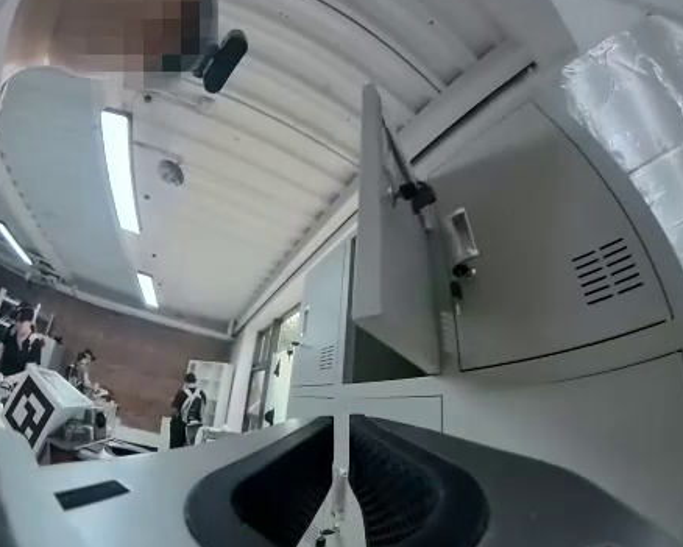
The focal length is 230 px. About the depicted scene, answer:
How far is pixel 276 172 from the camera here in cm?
174.2

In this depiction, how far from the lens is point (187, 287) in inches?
131.48

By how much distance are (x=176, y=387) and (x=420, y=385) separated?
4.813 m

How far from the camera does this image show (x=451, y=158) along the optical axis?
0.465 meters

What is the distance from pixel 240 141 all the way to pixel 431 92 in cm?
127.3

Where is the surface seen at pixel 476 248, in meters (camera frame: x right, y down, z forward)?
(0.213, -0.043, 0.345)

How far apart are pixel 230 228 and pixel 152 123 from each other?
118.5cm

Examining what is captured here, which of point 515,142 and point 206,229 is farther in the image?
point 206,229

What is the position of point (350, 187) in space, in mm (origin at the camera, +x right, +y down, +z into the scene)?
(65, -662, 1780)

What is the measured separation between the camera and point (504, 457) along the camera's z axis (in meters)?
0.054

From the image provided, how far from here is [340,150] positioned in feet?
5.189

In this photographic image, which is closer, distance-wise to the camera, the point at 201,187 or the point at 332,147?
the point at 332,147

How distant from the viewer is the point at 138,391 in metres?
3.059

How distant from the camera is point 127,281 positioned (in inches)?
124.11

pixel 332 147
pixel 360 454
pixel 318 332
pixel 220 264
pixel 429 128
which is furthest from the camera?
pixel 220 264

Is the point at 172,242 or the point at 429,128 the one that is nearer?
the point at 429,128

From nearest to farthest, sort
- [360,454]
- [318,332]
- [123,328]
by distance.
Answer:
[360,454]
[318,332]
[123,328]

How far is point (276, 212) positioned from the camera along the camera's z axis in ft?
6.898

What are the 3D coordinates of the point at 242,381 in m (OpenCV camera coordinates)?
(-1.673, 1.778, 3.515)

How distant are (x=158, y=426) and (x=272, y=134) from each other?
187.70 inches

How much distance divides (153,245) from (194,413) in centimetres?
240.4

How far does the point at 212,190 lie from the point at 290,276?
118.7cm

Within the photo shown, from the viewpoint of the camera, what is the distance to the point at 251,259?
273.0cm
